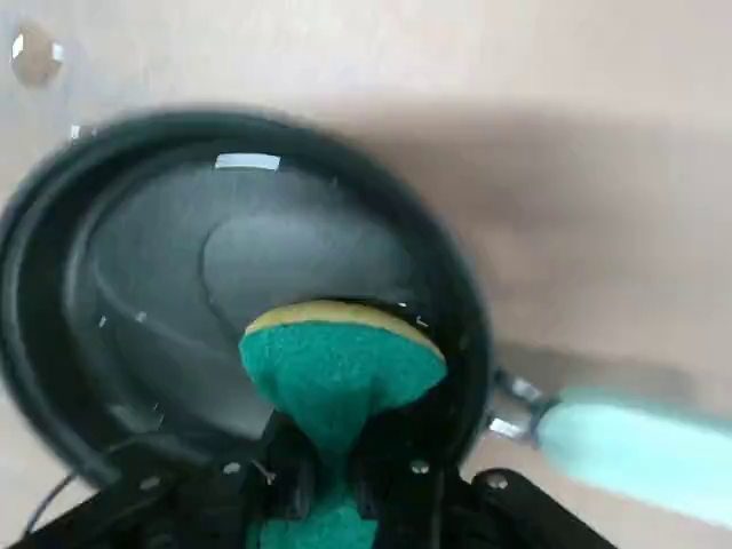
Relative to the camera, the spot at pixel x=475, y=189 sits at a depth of 0.141 m.
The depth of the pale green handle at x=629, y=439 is 0.124 m.
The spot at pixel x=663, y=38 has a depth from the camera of 0.122 m.
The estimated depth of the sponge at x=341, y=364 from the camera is 0.125 m.
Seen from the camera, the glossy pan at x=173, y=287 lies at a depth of 0.161 m.
